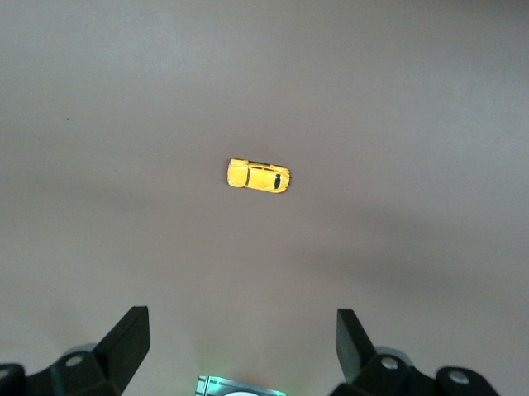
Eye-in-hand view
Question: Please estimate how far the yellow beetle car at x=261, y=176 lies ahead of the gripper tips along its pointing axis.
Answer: 37.7 cm forward.

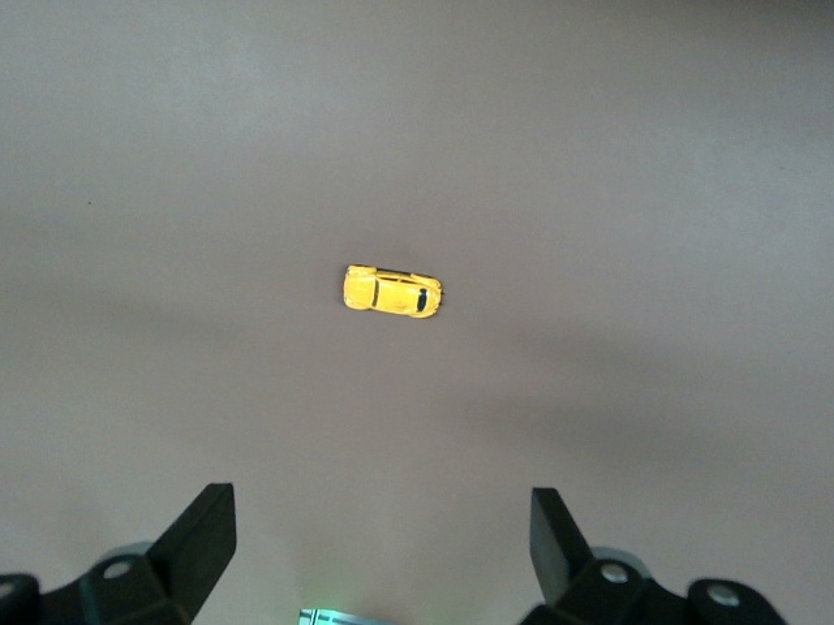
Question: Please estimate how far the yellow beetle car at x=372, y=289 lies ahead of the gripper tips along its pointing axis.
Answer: 38.4 cm forward.

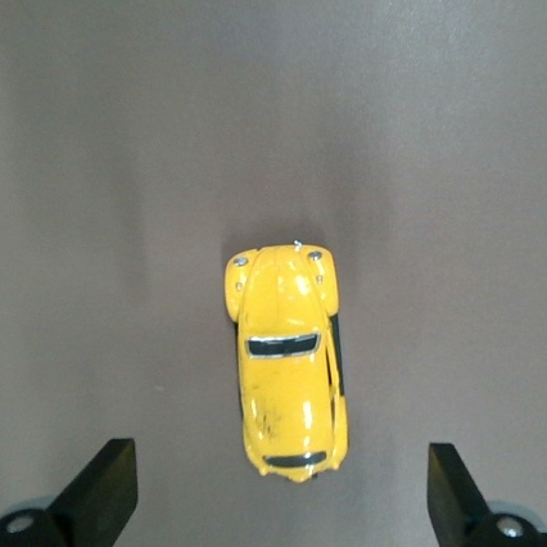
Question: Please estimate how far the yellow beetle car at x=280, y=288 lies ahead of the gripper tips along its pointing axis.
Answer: 4.5 cm forward.

